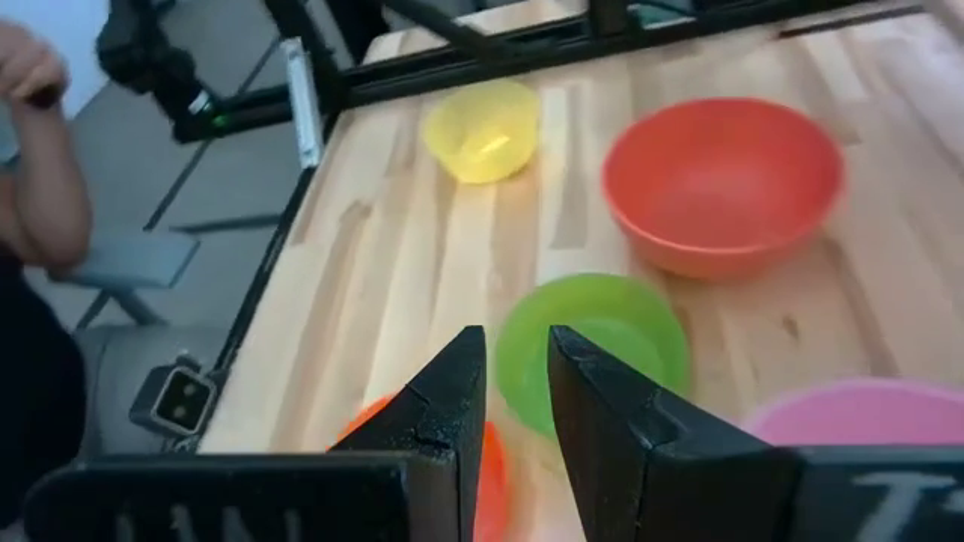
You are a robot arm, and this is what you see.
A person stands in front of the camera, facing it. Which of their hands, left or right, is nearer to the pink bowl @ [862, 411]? left
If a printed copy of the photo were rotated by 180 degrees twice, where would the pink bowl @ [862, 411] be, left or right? right
